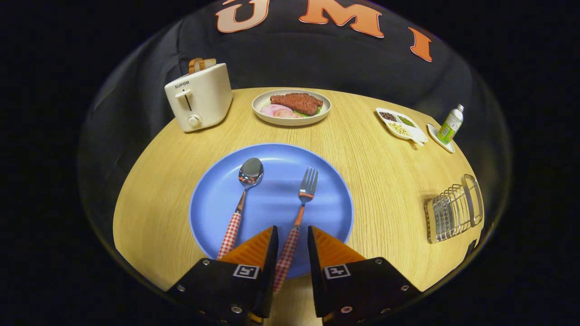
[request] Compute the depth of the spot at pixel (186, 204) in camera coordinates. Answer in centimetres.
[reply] It's roughly 18.7 centimetres from the lens.
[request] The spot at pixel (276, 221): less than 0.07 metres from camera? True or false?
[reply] false
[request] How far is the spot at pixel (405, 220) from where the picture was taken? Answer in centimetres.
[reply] I'd estimate 17.3 centimetres.
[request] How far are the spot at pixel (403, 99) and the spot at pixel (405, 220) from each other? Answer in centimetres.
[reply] Looks like 67.1 centimetres.
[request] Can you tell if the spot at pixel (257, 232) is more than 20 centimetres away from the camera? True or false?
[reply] false
